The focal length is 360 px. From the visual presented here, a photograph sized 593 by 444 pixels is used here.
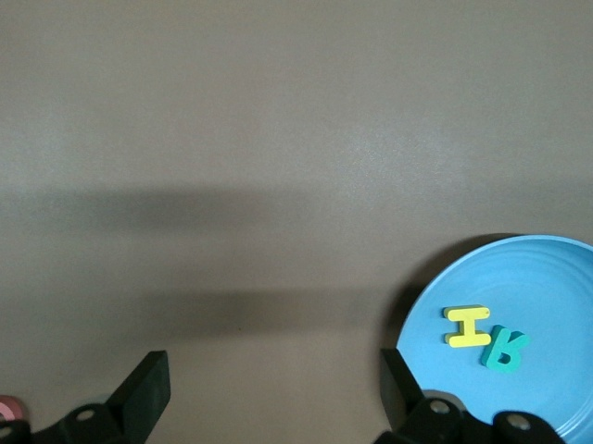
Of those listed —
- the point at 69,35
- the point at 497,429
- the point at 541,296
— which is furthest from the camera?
the point at 541,296

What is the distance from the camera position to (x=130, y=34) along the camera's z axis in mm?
249

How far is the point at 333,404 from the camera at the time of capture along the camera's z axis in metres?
0.278

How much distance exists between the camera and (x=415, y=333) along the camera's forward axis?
0.264 meters

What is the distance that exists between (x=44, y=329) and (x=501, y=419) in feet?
0.971

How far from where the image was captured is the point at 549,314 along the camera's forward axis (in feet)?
0.897

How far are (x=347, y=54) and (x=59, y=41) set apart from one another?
20.2 cm

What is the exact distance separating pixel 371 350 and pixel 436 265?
0.271 feet

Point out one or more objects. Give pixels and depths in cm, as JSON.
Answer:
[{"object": "blue plate", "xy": [547, 278], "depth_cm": 26.9}]

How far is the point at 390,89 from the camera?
0.260 m

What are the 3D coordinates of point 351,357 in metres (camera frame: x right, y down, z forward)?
(0.041, 0.103, 0.275)

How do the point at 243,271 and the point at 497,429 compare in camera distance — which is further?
the point at 243,271

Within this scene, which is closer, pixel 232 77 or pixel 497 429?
pixel 497 429

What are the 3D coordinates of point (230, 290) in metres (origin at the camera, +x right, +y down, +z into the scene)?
(-0.051, 0.050, 0.267)

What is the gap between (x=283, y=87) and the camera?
0.256 meters

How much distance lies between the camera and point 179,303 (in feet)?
0.872

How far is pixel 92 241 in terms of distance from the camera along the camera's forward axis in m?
0.259

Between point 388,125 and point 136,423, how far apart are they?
23.3 centimetres
